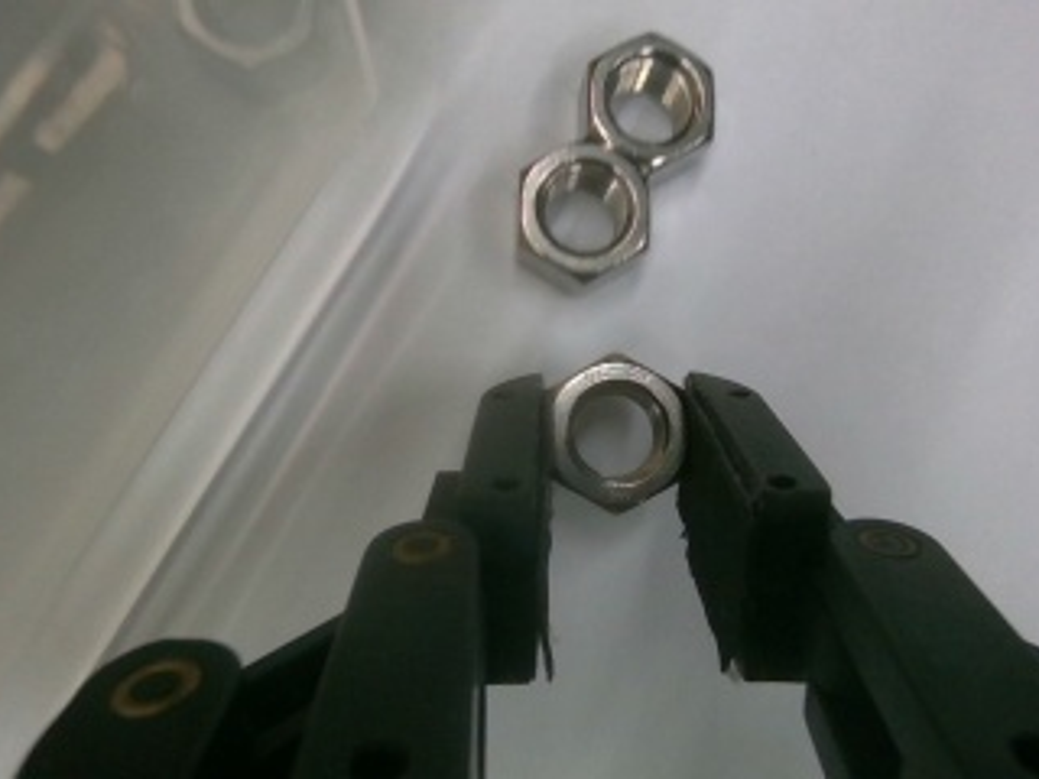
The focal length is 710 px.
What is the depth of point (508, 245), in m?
0.118
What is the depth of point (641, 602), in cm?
11.8
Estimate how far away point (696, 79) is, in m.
0.112
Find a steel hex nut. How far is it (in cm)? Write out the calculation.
Location: (650, 69)
Edge pixels: (591, 63), (708, 139)
Size in the image = √((708 − 591)² + (139 − 63)²) = 140 px
Actual size ≈ 2.2 cm
Distance from the camera = focal length × actual size ÷ size in the image = 710 × 2.2 ÷ 140 = 11.2 cm
